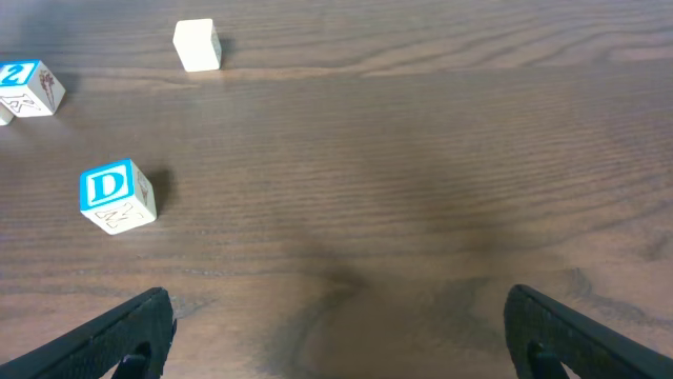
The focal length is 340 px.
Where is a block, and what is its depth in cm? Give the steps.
Location: (118, 205)
Opposite edges: (106, 165), (126, 231)
Size in the image = √((126 − 106)² + (231 − 165)²) = 69 px
True size ≈ 4.2 cm
Distance = focal length × true size ÷ size in the image = 340 × 4.2 ÷ 69 = 20.7 cm
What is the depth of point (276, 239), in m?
0.21
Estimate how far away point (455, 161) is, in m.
0.24
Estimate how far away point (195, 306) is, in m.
0.19
